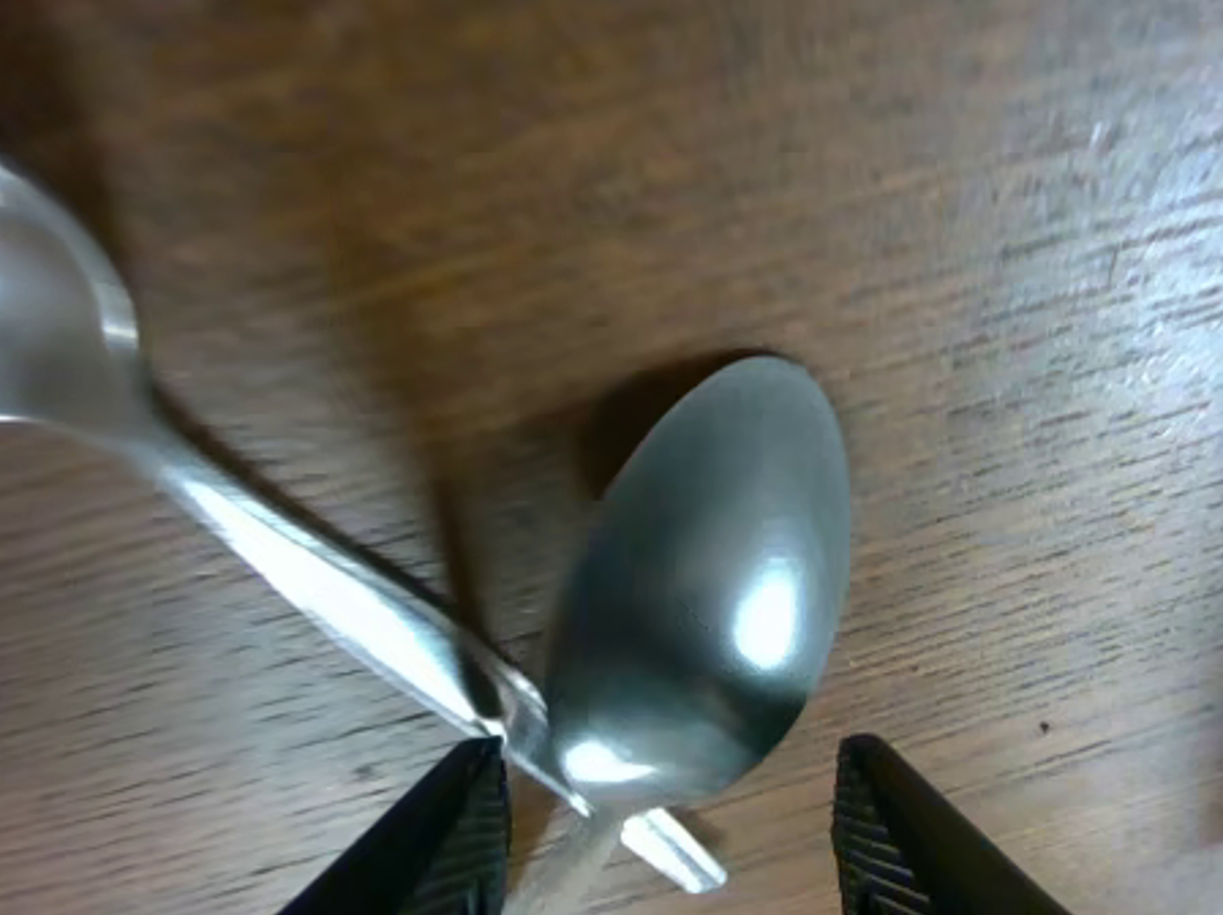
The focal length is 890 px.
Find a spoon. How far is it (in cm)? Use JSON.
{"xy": [704, 603], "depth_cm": 7.9}
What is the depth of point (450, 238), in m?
0.07
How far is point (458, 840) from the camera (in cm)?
7.6
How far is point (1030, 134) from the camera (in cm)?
6.7
